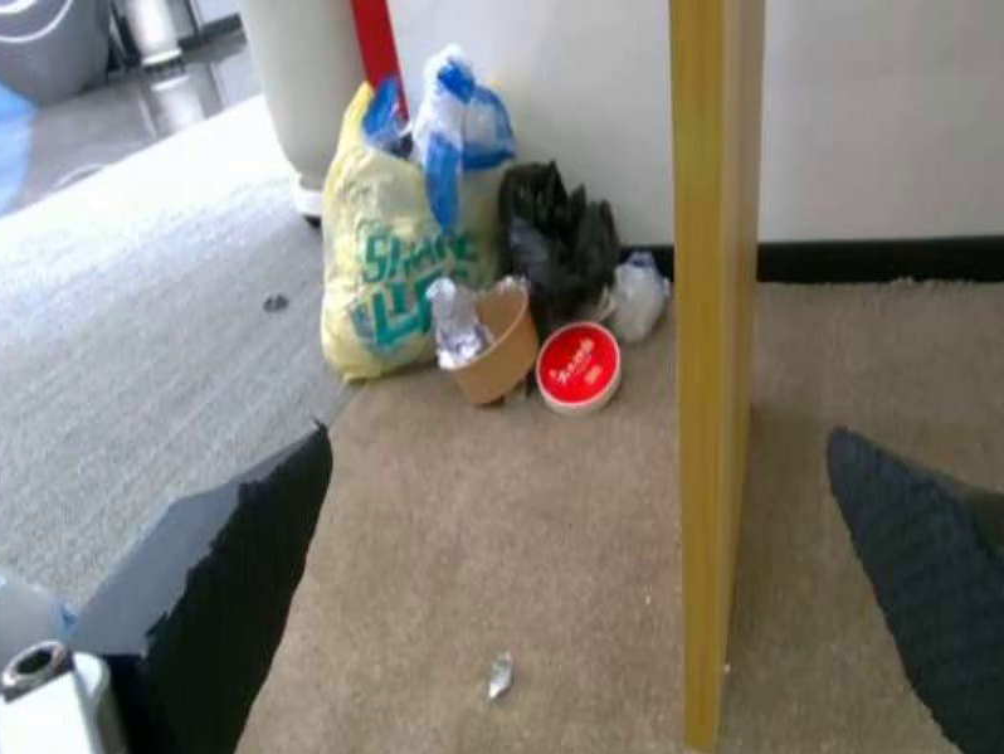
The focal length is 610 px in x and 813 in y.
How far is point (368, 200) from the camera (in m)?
0.90
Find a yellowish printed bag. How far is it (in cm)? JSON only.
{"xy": [388, 283], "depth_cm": 89.5}
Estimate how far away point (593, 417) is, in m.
0.81
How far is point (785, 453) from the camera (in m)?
0.70
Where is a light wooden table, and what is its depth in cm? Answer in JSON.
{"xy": [715, 378], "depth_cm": 34.3}
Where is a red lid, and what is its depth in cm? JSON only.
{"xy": [578, 366], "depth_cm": 83.5}
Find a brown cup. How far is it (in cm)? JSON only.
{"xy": [497, 350], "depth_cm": 82.0}
